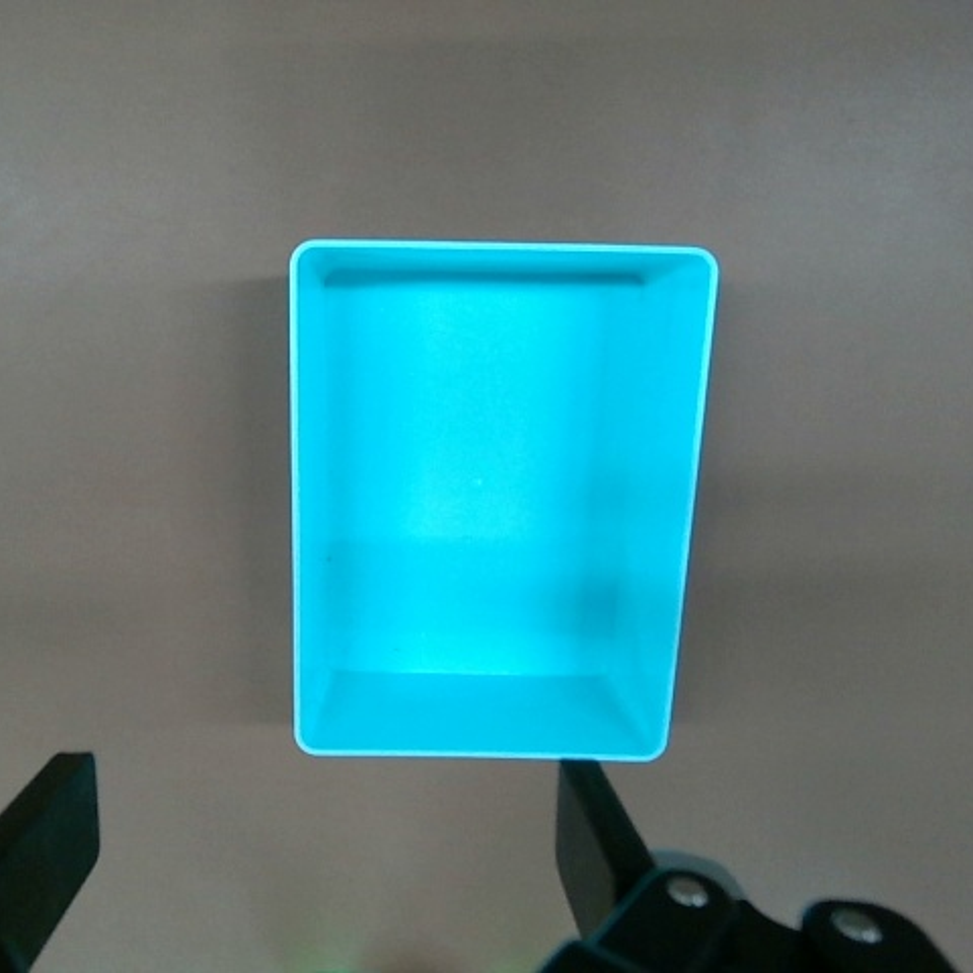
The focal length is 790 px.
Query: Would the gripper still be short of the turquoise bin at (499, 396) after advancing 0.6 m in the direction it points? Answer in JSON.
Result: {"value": false}
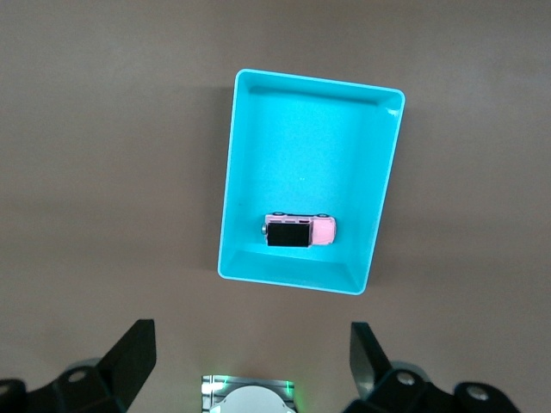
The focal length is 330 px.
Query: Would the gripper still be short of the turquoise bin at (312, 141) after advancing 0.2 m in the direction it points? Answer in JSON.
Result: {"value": true}
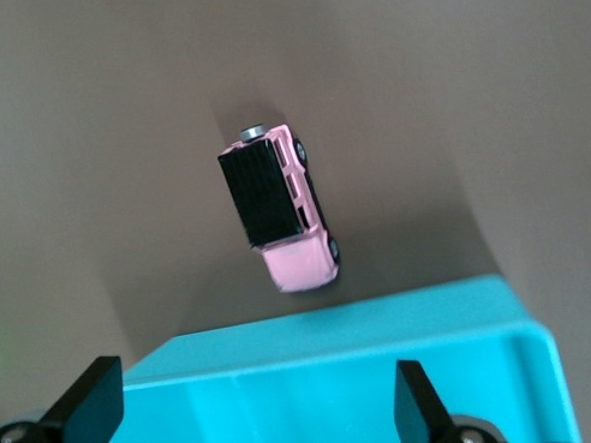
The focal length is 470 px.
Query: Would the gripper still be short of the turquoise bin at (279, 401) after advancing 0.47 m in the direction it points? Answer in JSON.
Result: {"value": false}
